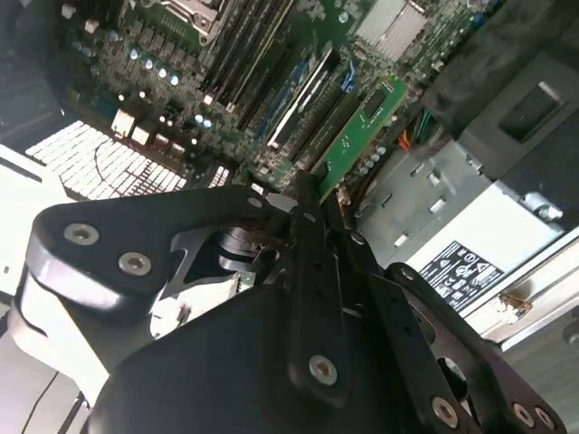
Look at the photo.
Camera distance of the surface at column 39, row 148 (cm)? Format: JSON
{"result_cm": 27.9}
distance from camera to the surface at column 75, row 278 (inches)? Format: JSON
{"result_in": 2.7}
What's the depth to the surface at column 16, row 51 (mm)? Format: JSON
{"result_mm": 288}
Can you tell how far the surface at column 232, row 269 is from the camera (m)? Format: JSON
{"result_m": 0.111}
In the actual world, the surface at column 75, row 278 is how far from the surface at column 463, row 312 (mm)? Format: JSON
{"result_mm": 281}
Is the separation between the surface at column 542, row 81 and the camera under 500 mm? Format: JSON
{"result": true}
